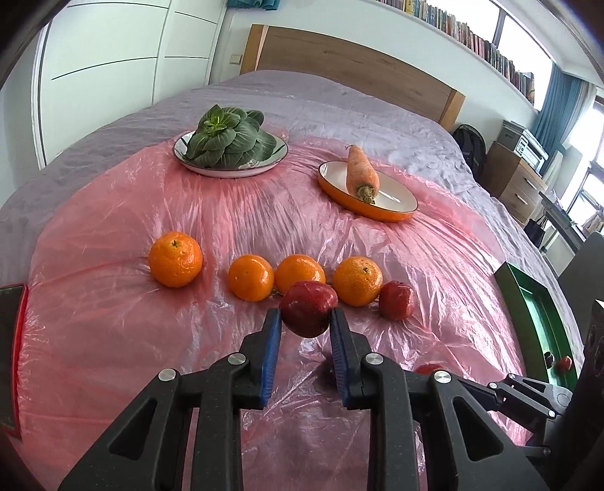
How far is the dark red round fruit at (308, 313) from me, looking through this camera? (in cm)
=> 11.8 centimetres
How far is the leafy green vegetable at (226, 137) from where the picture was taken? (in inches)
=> 10.1 inches
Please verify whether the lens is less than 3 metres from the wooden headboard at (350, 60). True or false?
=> true
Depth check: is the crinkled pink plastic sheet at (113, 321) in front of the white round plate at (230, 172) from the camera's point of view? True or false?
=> true
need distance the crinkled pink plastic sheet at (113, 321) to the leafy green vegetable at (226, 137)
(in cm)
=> 24.4 centimetres
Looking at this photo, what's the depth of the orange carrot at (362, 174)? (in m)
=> 0.303 metres
